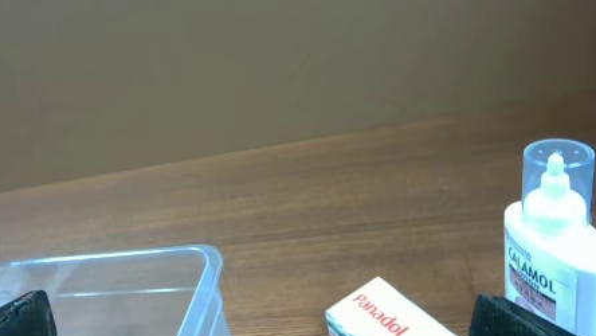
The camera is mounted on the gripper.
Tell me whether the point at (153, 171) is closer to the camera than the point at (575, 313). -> No
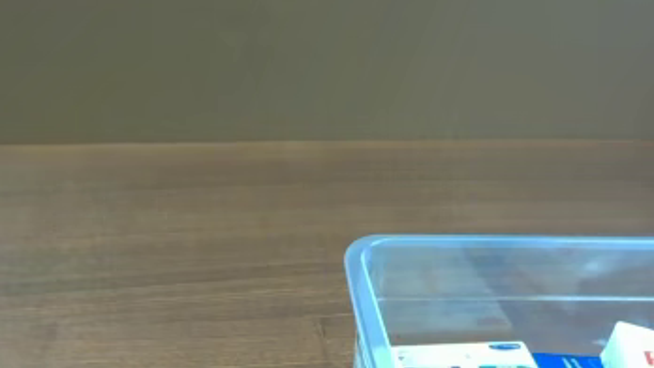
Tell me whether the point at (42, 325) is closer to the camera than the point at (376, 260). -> No
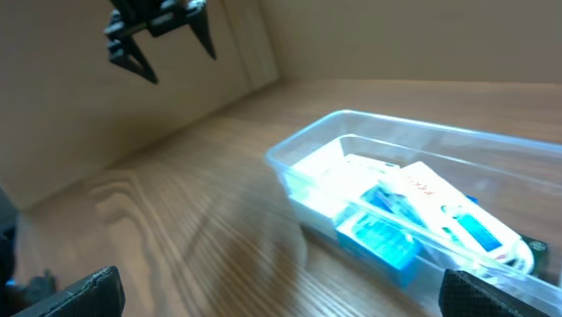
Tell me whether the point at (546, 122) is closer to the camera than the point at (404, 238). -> No
